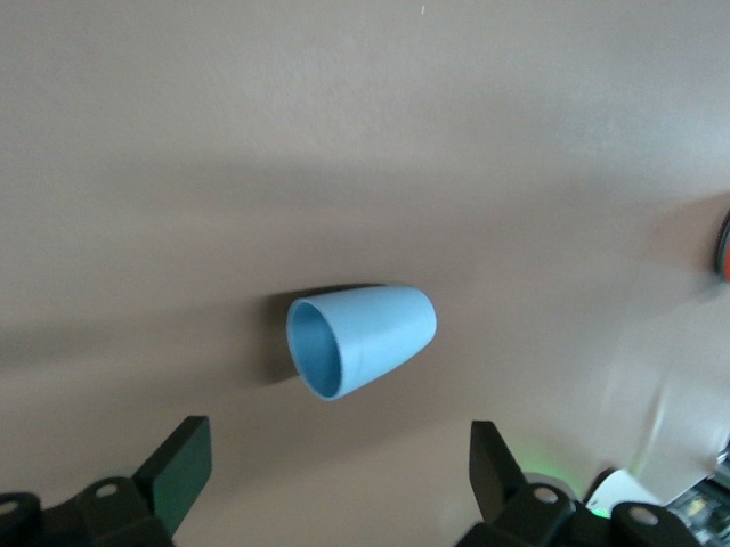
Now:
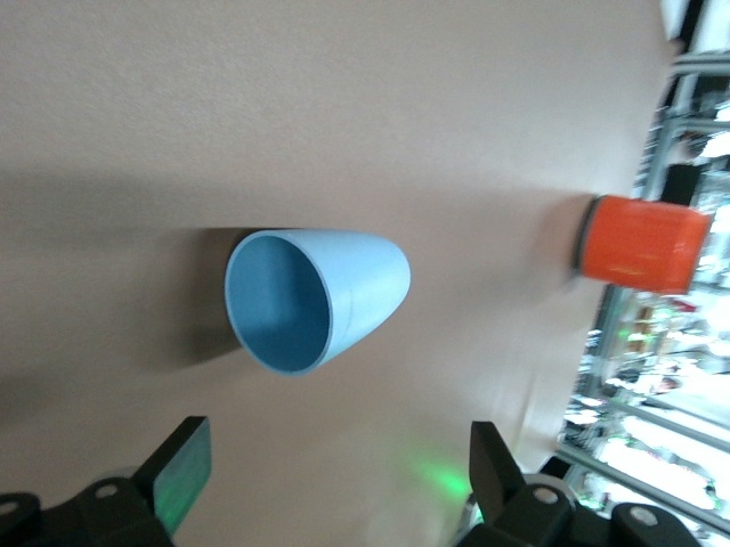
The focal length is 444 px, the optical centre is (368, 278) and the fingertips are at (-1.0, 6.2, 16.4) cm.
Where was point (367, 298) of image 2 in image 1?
[379, 347]
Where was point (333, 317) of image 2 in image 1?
[343, 364]
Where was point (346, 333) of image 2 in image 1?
[359, 373]
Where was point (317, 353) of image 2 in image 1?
[336, 387]
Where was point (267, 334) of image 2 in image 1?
[313, 368]
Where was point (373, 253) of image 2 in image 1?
[391, 307]
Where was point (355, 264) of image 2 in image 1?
[368, 321]
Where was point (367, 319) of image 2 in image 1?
[382, 361]
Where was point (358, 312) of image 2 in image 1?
[370, 358]
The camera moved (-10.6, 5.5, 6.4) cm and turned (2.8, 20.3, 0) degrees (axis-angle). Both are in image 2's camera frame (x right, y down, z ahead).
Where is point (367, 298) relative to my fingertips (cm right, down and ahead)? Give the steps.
Same point in image 1: (379, 347)
Lens distortion: small
Corrected for the turn = (379, 347) rotated by (-2.8, -20.3, 0) degrees = (215, 374)
Shift in x = 215 - 367 = -152 px
Pixels from centre = 215 - 368 = -153 px
Depth = (focal length * move right - pixels from centre * move ahead) / shift = (444 * (-10.6) - (-153) * 6.4) / (-152) = (-4706.4 - (-979.2)) / (-152) = -3727.2 / (-152) = 24.5 cm
Right of the camera = (x - centre x) * depth / focal length = (367 - 368) * 24.5 / 444 = -0.1 cm
Down from the camera = (y - centre y) * depth / focal length = (298 - 278) * 24.5 / 444 = 1.1 cm
From the fingertips = (right, down, depth) - fingertips = (-0.1, 1.1, 24.5) - (-1.0, 6.2, 16.4) = (0.9, -5.1, 8.1) cm
Would the fingertips close on that exact spot? no
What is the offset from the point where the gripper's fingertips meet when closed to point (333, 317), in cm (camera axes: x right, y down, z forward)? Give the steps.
Same point in image 1: (343, 364)
Lens distortion: small
Corrected for the turn = (343, 364) rotated by (-2.8, -20.3, 0) degrees = (173, 396)
Shift in x = 173 - 333 = -160 px
Pixels from centre = 173 - 368 = -195 px
Depth = (focal length * move right - pixels from centre * move ahead) / shift = (444 * (-10.6) - (-195) * 6.4) / (-160) = (-4706.4 - (-1248)) / (-160) = -3458.4 / (-160) = 21.6 cm
Right of the camera = (x - centre x) * depth / focal length = (333 - 368) * 21.6 / 444 = -1.7 cm
Down from the camera = (y - centre y) * depth / focal length = (317 - 278) * 21.6 / 444 = 1.9 cm
From the fingertips = (right, down, depth) - fingertips = (-1.7, 1.9, 21.6) - (-1.0, 6.2, 16.4) = (-0.7, -4.3, 5.2) cm
Would the fingertips close on that exact spot? no
